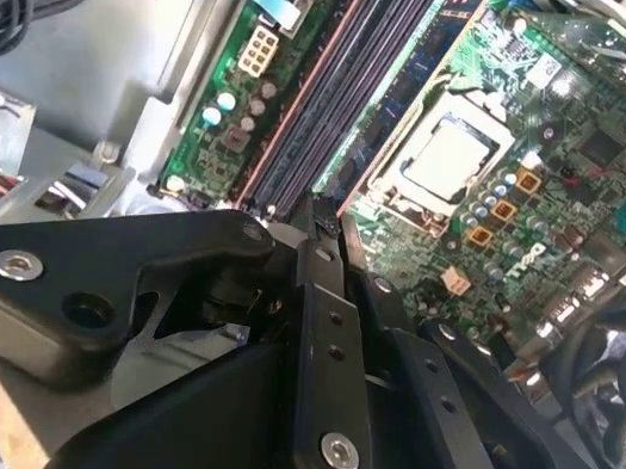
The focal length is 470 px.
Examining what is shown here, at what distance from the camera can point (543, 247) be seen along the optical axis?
272 mm

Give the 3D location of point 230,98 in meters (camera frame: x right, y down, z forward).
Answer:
(-0.037, -0.061, 0.213)

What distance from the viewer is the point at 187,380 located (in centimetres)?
7.2

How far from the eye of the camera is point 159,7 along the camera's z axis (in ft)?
0.711

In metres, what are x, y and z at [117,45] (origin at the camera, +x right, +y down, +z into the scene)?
(-0.093, -0.089, 0.224)

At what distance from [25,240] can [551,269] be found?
0.916ft

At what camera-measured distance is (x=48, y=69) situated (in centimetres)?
22.7

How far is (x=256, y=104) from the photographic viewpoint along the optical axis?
0.210 m

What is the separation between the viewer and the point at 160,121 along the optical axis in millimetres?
230

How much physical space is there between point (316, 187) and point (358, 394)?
17.5cm

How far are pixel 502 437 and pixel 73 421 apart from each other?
0.258 ft

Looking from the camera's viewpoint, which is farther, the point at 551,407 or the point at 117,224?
the point at 551,407

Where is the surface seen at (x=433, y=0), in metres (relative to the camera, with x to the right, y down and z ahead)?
(0.051, -0.099, 0.203)

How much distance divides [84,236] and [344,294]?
0.064m

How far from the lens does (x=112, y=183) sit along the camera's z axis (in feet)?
0.736

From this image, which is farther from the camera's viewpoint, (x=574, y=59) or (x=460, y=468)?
(x=574, y=59)

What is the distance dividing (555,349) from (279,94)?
0.623 ft

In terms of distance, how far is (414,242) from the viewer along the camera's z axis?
10.46 inches

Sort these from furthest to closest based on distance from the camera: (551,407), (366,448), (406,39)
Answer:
(551,407)
(406,39)
(366,448)

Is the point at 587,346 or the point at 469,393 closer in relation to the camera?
the point at 469,393

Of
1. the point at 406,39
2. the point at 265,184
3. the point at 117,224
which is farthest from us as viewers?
the point at 265,184

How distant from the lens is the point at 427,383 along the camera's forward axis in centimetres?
8.4

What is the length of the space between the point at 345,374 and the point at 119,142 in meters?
0.209
